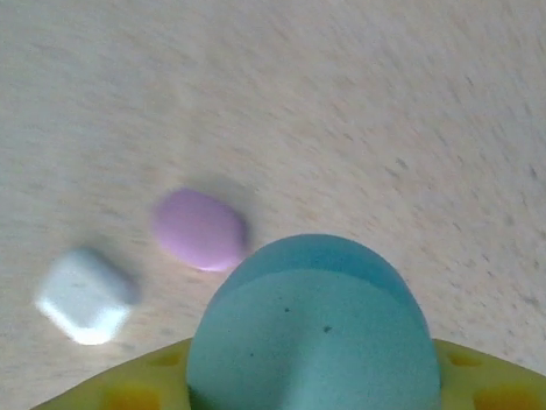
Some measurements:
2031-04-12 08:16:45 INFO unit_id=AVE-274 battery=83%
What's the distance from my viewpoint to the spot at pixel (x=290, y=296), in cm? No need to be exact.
7 cm.
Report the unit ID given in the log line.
AVE-274
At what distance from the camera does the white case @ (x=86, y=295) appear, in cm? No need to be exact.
29 cm.
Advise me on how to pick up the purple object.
Close the gripper gently around its sides, since its rounded shape could slip.
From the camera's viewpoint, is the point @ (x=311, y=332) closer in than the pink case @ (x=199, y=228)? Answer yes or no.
Yes.
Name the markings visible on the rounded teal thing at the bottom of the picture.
A few small dark specks
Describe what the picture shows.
A blurry close-up shows a rounded purple object and a pale, angular object on a speckled beige surface, with a teal dome and yellow-green parts at the bottom edge.
